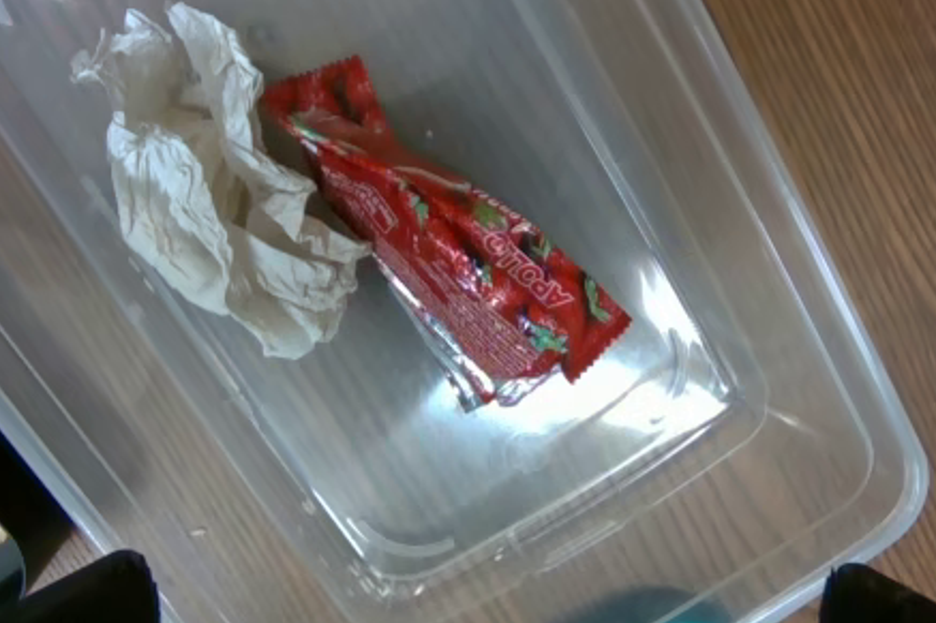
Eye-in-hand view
Lateral offset, tool tip to the red wrapper near (519, 320)? It comes to 9 millimeters right.
How far away from the viewer does the red wrapper near (519, 320) sit? I'd estimate 224 millimeters.
